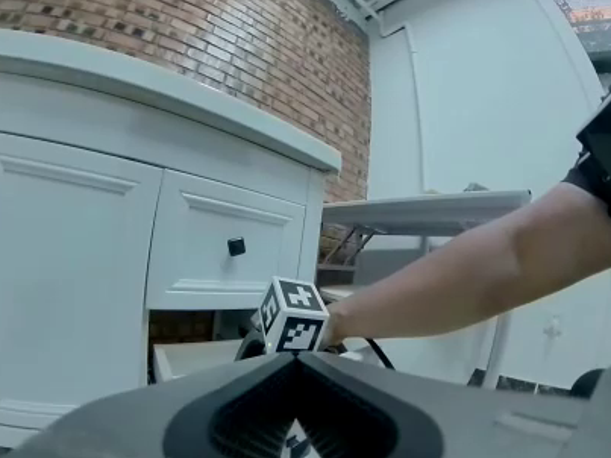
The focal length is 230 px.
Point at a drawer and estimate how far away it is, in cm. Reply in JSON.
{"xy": [194, 272], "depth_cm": 36.1}
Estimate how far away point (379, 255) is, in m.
1.205
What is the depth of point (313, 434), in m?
0.085
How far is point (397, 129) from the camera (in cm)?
125.1
